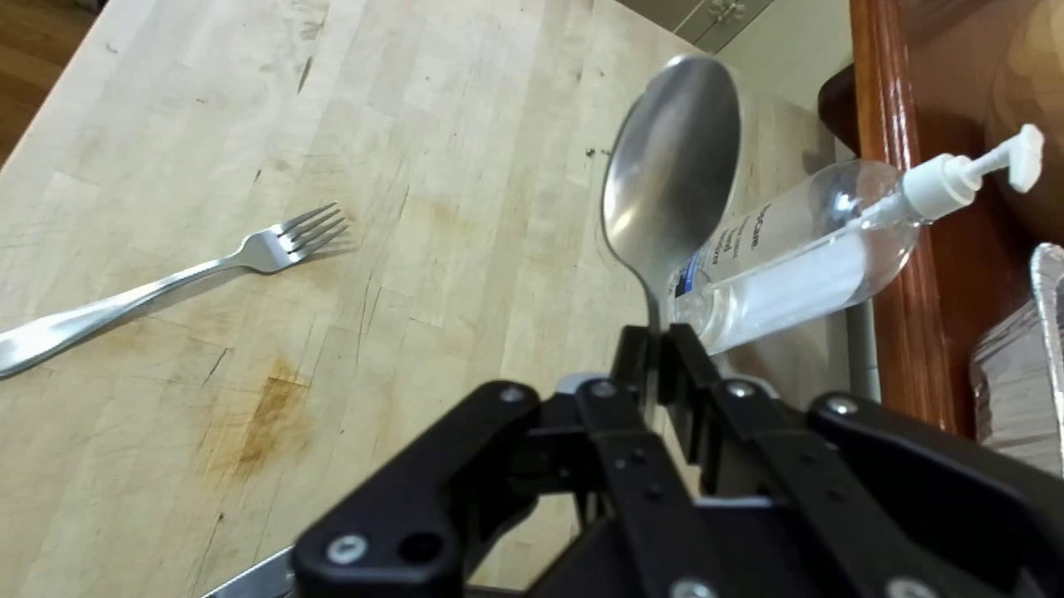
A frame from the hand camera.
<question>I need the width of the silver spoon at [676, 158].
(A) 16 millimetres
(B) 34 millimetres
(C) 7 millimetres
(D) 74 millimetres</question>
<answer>B</answer>
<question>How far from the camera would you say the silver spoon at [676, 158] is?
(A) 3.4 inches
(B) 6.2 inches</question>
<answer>B</answer>
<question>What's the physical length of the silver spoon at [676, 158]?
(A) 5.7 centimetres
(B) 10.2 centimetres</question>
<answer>A</answer>
